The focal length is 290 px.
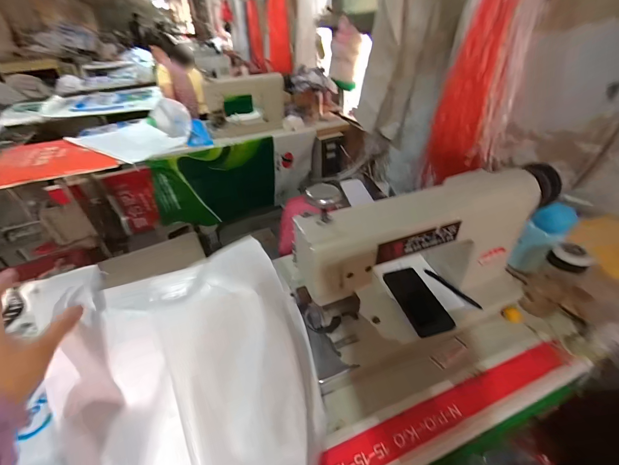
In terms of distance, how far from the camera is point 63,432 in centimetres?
38.9

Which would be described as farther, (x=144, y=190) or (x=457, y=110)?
(x=144, y=190)

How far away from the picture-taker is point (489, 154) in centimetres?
105.3

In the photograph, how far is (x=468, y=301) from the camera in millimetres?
602

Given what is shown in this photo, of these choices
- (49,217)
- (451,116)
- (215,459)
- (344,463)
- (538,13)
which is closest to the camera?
(215,459)

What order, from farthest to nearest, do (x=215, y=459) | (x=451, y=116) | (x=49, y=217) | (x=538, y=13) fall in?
(x=49, y=217) > (x=451, y=116) > (x=538, y=13) > (x=215, y=459)

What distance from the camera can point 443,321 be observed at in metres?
0.58

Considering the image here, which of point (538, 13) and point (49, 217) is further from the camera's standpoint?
point (49, 217)

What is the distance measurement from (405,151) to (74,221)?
6.166 ft

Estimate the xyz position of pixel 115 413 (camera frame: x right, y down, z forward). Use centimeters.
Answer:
(-25.9, 24.1, 38.3)

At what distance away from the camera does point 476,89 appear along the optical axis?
978mm

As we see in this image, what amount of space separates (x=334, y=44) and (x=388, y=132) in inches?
41.46

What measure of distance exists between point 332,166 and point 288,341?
166.5 cm

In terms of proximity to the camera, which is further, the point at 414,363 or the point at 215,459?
the point at 414,363

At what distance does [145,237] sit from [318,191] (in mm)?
2238

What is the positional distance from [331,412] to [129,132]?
2027 millimetres

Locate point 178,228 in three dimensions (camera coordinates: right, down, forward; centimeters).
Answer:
(-89.7, -2.7, 197.1)

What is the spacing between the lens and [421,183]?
134.2 cm

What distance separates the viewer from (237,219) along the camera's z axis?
2.18 metres

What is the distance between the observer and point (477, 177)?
0.58 metres

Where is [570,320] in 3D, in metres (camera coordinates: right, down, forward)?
(0.542, 0.182, 0.596)

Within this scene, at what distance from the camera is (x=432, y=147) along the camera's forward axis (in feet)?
3.91

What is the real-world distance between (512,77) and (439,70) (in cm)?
42.6
